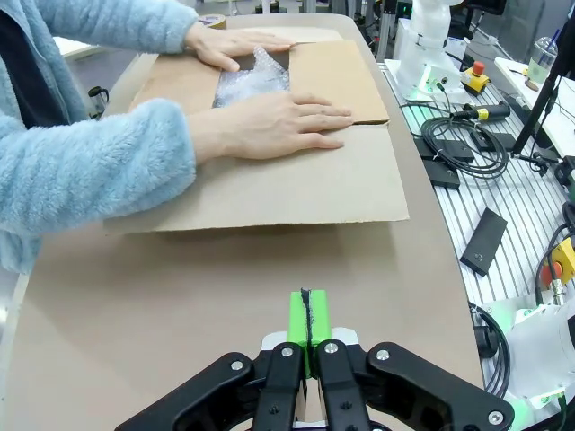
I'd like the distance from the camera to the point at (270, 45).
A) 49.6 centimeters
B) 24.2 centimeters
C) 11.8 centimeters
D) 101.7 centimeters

A

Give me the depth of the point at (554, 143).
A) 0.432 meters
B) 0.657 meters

B

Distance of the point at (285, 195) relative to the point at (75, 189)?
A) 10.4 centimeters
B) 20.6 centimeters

B

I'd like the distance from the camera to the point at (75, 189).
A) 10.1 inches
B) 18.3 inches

A

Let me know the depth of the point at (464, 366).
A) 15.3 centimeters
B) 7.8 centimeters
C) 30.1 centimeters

C

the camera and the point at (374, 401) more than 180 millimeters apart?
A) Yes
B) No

B

